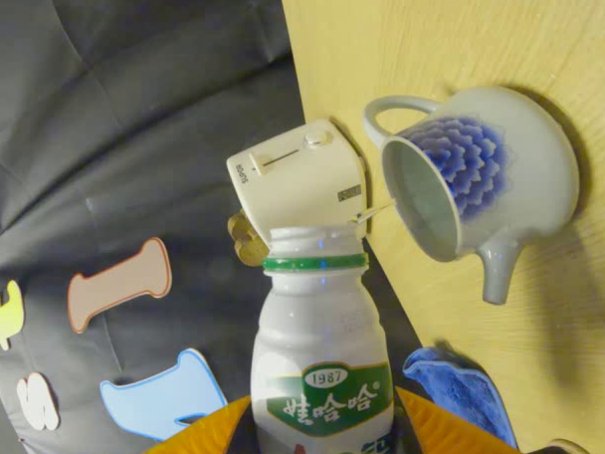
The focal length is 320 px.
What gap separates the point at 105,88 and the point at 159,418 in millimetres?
816

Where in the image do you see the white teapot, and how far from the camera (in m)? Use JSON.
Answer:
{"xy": [477, 183], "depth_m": 0.094}

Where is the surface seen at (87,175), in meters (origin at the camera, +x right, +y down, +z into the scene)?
(-0.498, -0.148, 0.609)

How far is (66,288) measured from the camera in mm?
621

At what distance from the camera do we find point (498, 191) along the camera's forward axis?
0.094 meters

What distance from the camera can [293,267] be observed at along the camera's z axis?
4.29 inches

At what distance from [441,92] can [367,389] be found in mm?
187

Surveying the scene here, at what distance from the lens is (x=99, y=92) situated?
1.856 ft

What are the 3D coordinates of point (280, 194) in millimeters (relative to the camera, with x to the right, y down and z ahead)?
(-27, -44, 380)

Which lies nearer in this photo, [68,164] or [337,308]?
[337,308]

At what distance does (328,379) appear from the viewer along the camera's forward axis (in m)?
0.095

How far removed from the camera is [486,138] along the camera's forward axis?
0.316 feet

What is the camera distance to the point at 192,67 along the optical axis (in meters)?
0.568

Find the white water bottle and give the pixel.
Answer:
(326, 392)

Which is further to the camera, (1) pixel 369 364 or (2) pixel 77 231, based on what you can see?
(2) pixel 77 231

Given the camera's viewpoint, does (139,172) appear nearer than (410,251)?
No

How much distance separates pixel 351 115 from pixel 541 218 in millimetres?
283

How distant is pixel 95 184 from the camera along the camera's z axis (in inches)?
24.80

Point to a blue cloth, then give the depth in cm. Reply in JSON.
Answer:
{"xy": [461, 387], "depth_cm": 30.2}
